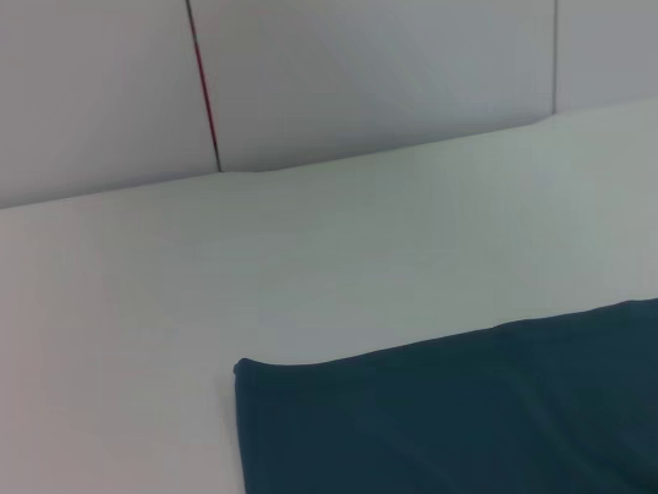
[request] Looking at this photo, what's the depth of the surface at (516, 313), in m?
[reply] Maybe 0.515 meters.
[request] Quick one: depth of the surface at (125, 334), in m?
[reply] 0.548 meters.
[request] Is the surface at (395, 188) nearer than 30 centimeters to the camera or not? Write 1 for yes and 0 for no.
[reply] 0
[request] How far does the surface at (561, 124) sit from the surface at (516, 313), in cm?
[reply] roughly 41.3 centimeters
